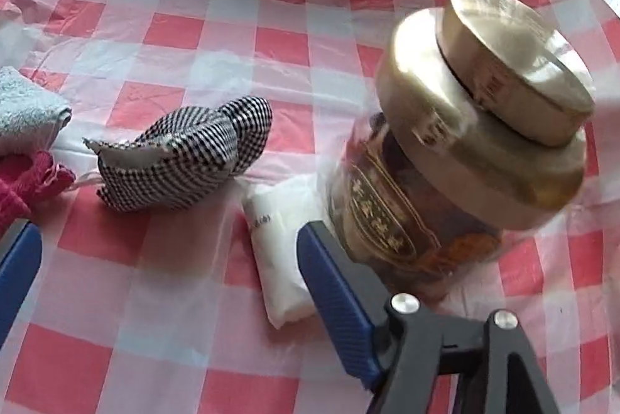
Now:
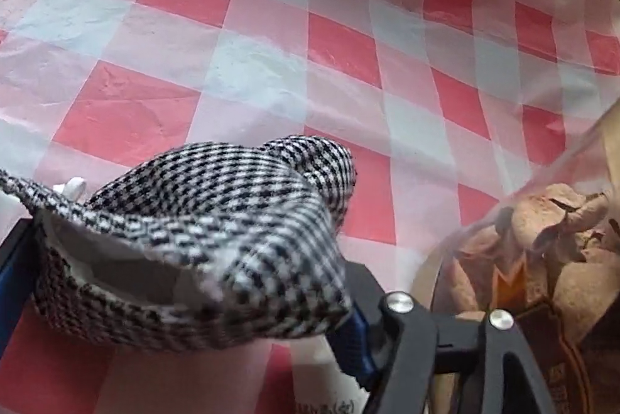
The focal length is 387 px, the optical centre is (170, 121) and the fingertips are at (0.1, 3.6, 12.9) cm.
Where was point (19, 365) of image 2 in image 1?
[96, 233]
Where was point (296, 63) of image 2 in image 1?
[247, 62]
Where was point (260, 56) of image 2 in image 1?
[222, 62]
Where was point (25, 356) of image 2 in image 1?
[100, 228]
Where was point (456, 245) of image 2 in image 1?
[351, 144]
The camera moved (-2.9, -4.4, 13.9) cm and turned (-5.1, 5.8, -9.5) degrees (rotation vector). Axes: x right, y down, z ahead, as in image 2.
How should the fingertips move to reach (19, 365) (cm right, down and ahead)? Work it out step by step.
Match in image 1: (96, 233)
Lens distortion: too large to triangulate
Estimated depth ~ 11.0 cm
Right of the camera ~ -5.4 cm
Down from the camera ~ 8.7 cm
Offset = (right, down, depth) - fingertips = (-5.4, 8.7, 11.0) - (0.1, 3.6, 12.9) = (-5.5, 5.1, -1.9) cm
Is that point where the fingertips would close? no
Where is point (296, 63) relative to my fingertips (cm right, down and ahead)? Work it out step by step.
Match in image 1: (247, 62)
Lens distortion: small
With the camera's turn undone = (247, 62) rotated by (5.1, -5.8, 9.5) degrees = (219, 38)
Disparity in x = 219 - 296 = -77 px
Pixels from centre = 219 - 170 = 49 px
Depth = (focal length * move right - pixels from centre * move ahead) / disparity = (387 * (-2.9) - 49 * 13.9) / (-77) = (-1122.3 - 681.1) / (-77) = -1803.4 / (-77) = 23.4 cm
Right of the camera ~ 8.0 cm
Down from the camera ~ -3.6 cm
Offset = (right, down, depth) - fingertips = (8.0, -3.6, 23.4) - (0.1, 3.6, 12.9) = (7.9, -7.2, 10.5) cm
Is that point where the fingertips would close? no
